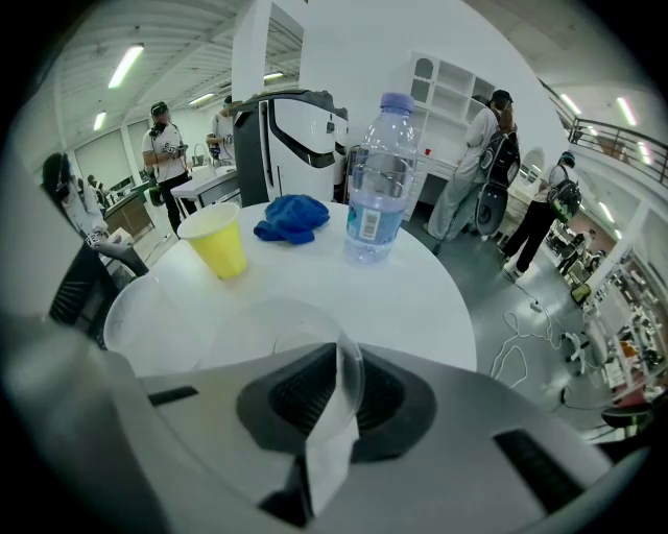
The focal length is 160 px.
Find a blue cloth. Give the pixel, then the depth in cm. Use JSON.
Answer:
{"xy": [292, 220], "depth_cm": 21.9}

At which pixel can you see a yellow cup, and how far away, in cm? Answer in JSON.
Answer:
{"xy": [216, 241], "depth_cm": 12.9}

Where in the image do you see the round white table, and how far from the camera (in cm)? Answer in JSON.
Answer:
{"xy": [418, 302], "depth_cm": 17.3}

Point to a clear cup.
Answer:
(273, 332)

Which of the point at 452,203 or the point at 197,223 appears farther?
the point at 452,203

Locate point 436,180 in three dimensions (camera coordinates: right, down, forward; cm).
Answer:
(128.0, -112.2, 176.3)

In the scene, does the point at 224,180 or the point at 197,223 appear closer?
the point at 197,223

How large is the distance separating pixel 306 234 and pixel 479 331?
129.2cm

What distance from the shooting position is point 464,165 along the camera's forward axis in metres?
0.999

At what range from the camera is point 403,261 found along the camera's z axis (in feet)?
0.732

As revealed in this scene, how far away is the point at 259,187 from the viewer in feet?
3.179

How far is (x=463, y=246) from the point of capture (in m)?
1.519

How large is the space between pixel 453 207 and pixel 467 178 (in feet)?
0.963

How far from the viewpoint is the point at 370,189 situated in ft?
0.475

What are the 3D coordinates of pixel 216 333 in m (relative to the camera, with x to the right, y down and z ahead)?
(-0.126, 0.070, 0.127)

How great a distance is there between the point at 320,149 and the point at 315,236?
932 mm

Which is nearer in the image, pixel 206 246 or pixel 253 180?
pixel 206 246

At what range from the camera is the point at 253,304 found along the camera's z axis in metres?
0.156

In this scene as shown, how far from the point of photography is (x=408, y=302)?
0.172 m

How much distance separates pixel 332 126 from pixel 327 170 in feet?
1.032

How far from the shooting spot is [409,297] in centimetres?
17.8
